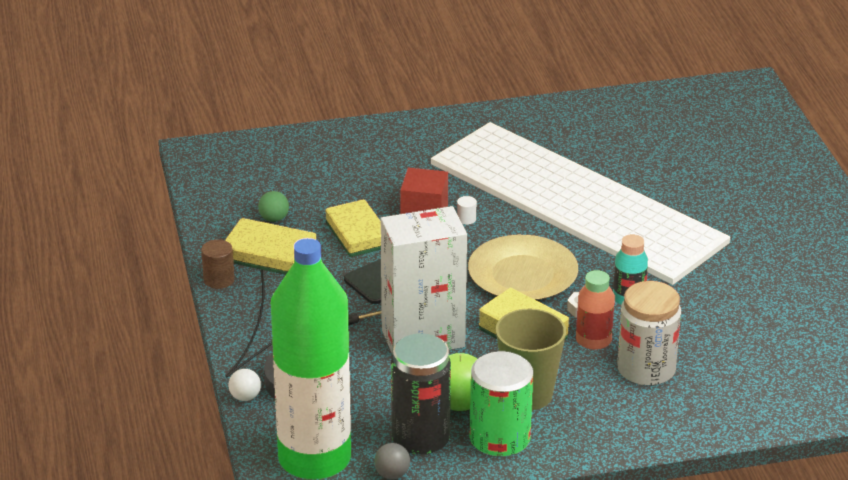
Question: As seen in the photo, which lies farther from the camera: point (367, 56) or the ball at pixel (273, 206)?
Answer: point (367, 56)

Question: Is it the bottle at pixel (629, 265) or point (302, 268) that's closer to the camera?
Answer: point (302, 268)

Question: For this image, determine the depth of point (425, 179).
Answer: about 2.99 m

Question: I'd like the distance from the camera to the cylinder at pixel (467, 210).
Answer: about 2.99 m

Question: Which lies at a shorter distance from the camera: point (270, 246) or point (379, 107)?
Answer: point (270, 246)

Question: The cube at pixel (424, 190) is how far from the camera?
Answer: about 2.97 m

